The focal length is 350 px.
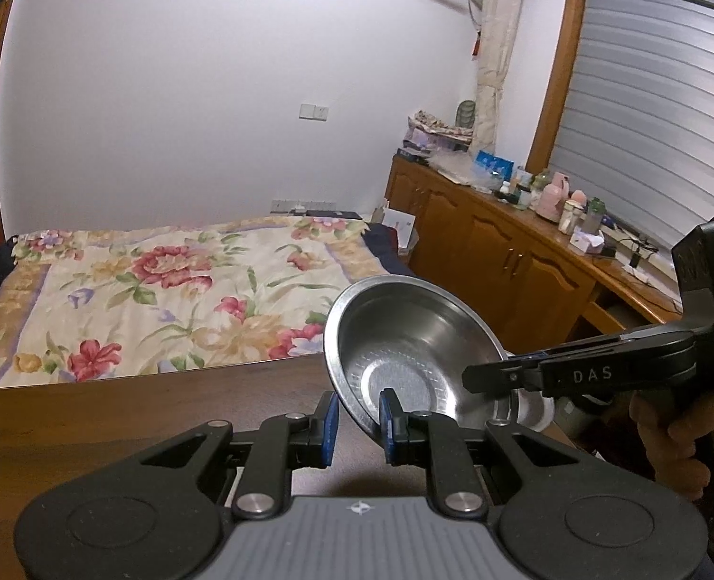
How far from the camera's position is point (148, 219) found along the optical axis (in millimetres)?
1757

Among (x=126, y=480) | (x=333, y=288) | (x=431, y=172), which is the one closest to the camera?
(x=126, y=480)

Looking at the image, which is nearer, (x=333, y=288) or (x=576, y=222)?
(x=333, y=288)

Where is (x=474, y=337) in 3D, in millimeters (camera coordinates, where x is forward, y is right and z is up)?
(230, 80, -32)

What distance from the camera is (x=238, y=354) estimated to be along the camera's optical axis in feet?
2.418

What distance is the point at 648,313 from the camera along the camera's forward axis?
0.862 meters

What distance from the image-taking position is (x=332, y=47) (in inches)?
65.82

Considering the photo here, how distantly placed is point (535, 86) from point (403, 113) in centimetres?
85.2

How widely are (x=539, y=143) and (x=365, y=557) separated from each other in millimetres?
2071

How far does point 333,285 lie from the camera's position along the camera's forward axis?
41.51 inches

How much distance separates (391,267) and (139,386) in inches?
40.33

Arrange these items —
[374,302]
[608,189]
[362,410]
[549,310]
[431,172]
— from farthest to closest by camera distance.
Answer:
[431,172] → [608,189] → [549,310] → [374,302] → [362,410]

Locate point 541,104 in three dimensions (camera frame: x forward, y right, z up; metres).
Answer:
(1.588, 1.013, 1.061)

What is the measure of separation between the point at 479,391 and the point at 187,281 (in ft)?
2.991

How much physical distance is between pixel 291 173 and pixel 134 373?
1.648m

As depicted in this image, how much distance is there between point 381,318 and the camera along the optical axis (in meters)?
0.223

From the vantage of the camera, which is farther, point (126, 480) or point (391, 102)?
point (391, 102)

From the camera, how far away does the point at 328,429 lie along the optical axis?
106 mm

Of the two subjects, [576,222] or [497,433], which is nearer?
[497,433]

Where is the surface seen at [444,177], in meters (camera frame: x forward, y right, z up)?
(1.813, 0.468, 0.612)

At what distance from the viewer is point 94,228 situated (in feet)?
5.276

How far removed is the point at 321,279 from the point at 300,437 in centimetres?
97.8

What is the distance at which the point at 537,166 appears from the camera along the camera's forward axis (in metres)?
1.690
